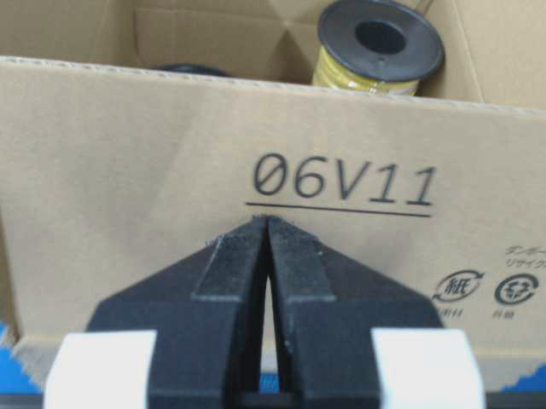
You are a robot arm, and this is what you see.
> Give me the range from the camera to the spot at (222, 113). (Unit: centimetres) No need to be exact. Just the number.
14
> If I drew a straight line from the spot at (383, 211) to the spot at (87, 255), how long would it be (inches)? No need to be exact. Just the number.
3
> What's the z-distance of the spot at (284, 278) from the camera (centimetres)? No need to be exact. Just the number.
10
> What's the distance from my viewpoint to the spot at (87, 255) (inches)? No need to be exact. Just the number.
7
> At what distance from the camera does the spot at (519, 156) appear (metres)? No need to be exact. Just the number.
0.15
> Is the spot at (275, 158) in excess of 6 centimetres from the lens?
Yes
